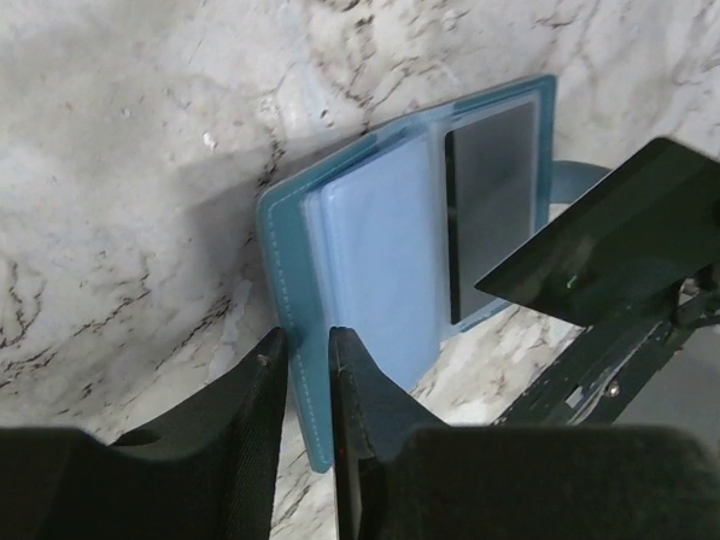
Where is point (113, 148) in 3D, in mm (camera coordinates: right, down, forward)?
(-63, -31, 131)

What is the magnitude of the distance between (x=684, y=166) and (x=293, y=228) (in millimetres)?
107

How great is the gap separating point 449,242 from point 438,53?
70 millimetres

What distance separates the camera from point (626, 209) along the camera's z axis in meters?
0.159

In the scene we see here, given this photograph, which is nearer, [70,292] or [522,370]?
[70,292]

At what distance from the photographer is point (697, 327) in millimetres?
451

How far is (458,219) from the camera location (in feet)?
0.687

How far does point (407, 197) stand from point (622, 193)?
0.064m

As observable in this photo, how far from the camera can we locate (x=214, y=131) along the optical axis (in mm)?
146

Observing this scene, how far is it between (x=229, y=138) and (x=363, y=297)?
0.064 metres

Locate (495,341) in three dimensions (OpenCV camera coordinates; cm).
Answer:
(7.0, 3.7, 27.5)

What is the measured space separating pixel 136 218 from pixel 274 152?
4.6cm

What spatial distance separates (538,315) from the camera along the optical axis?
29.5 centimetres

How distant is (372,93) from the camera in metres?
0.175

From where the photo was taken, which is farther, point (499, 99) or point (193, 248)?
point (499, 99)

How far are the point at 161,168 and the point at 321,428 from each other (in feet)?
0.314

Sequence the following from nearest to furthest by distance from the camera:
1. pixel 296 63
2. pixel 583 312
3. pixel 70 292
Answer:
1. pixel 70 292
2. pixel 296 63
3. pixel 583 312

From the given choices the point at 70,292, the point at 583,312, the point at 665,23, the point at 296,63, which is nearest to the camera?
the point at 70,292

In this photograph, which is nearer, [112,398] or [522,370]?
[112,398]

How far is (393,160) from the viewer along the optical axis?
0.541ft

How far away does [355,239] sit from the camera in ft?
0.521

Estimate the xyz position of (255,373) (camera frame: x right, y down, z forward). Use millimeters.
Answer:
(-21, 21, 104)

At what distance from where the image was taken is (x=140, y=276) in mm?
145
